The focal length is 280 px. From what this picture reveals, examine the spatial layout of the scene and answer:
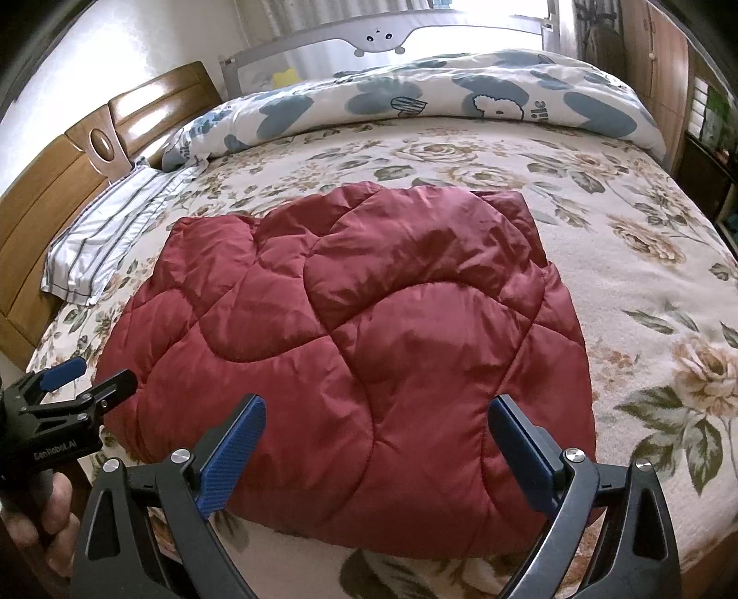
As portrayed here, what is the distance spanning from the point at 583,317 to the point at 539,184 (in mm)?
299

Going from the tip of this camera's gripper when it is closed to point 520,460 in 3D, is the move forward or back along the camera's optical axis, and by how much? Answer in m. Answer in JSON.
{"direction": "back", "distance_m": 0.051}

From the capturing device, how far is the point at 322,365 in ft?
0.540

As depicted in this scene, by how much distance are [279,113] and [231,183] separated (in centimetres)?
34.0

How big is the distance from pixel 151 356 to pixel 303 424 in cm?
17.5

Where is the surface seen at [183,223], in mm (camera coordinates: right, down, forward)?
(-270, -130, 320)

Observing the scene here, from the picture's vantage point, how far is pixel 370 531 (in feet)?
0.395

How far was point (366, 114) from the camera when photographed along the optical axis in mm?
700

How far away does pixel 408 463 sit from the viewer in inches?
5.18

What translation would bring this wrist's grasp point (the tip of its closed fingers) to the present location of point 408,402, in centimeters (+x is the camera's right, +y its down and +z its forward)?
(1.7, 1.2, 2.0)

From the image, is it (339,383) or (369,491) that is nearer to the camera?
(369,491)

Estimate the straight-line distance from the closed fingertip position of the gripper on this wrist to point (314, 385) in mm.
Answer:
45

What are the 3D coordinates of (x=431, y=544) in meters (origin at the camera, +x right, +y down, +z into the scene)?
(0.032, 0.128, 0.117)

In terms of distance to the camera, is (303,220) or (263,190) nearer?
(303,220)

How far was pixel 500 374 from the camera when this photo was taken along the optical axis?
159 mm

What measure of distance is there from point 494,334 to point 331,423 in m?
0.113

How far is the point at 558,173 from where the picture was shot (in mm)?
433

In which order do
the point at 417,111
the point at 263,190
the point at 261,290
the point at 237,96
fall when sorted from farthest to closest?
1. the point at 237,96
2. the point at 417,111
3. the point at 263,190
4. the point at 261,290

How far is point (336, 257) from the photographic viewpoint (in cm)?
21.1

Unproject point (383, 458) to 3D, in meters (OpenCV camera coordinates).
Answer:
(0.005, 0.075, 0.135)

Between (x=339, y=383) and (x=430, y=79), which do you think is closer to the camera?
(x=339, y=383)

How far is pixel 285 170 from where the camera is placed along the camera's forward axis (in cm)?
61.2

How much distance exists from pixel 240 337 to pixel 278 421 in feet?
0.229

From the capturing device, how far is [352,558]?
0.511ft

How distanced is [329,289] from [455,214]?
0.392ft

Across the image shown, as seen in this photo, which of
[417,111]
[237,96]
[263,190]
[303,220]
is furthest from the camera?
[237,96]

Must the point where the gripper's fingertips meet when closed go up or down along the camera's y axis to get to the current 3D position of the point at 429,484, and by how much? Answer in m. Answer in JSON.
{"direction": "down", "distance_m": 0.050}
